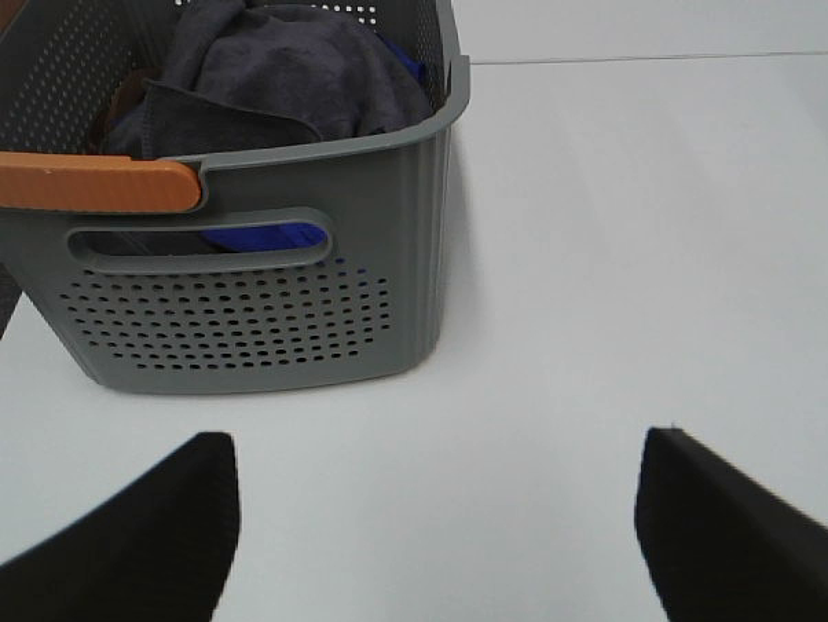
Question: Going sideways, which direction moves the gripper toward the towel at 268,76: right or left?
[1] right
[2] left
Answer: [2]

Question: Is it true that advancing the gripper 17 cm would make its fingertips overshoot the towel at 268,76?
[1] Yes
[2] No
Answer: [2]

Question: To put the towel at 268,76 at the basket at 392,234, which way in the frame must it move? Pick up or down.
[1] down
[2] up
Answer: [1]

Question: Is the basket at 392,234 currently to the right of your hand?
[1] Yes
[2] No
Answer: [2]

Question: Measured from the camera, is the basket at 392,234 closer or farther than the towel at 268,76?
[1] closer
[2] farther
Answer: [1]

